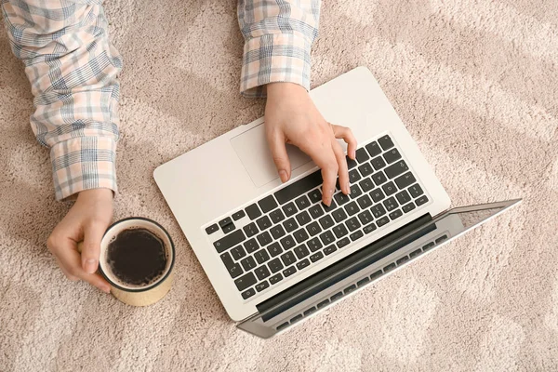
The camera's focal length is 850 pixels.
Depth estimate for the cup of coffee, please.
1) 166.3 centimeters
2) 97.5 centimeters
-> 2
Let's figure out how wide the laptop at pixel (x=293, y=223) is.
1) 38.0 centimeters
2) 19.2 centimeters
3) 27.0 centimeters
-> 3
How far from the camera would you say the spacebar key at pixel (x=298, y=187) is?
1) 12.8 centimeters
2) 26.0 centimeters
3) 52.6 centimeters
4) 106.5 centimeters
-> 4
